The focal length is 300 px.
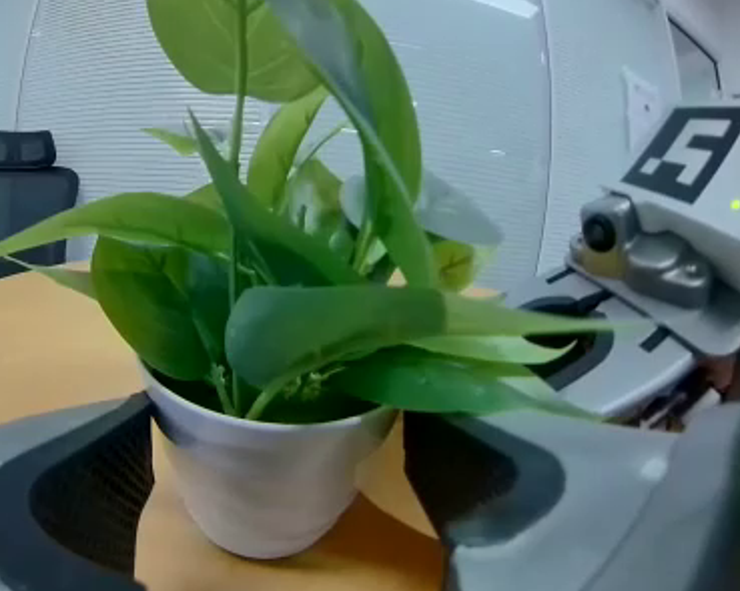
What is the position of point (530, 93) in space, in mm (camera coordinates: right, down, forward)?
(693, -771, 1051)

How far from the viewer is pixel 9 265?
0.536 m

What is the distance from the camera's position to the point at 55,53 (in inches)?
20.90

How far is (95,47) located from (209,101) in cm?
58.0

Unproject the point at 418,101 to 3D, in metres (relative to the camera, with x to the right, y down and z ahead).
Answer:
(0.201, -0.671, 0.960)

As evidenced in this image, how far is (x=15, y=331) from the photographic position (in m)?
0.175

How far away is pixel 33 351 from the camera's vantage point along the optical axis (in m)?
0.166

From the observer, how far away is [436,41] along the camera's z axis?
912 mm

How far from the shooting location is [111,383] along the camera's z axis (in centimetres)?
18.2

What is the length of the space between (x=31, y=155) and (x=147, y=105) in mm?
488

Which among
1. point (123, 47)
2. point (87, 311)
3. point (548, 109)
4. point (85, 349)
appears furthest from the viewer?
point (548, 109)

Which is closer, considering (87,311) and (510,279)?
(87,311)

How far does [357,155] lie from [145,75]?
0.839m

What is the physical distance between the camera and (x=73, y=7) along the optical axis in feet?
1.592

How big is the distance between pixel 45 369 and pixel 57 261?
93.4 cm

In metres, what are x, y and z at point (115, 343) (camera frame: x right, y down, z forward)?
(-0.246, 0.058, 0.232)

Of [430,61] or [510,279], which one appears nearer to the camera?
[430,61]

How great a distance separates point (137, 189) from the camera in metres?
0.810

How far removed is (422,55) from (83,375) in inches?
50.03

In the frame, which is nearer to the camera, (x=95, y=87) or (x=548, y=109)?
(x=95, y=87)

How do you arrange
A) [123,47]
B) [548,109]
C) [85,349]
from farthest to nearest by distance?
[548,109], [123,47], [85,349]

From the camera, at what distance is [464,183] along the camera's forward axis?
108.3cm

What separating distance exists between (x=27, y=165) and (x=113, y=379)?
3.775ft
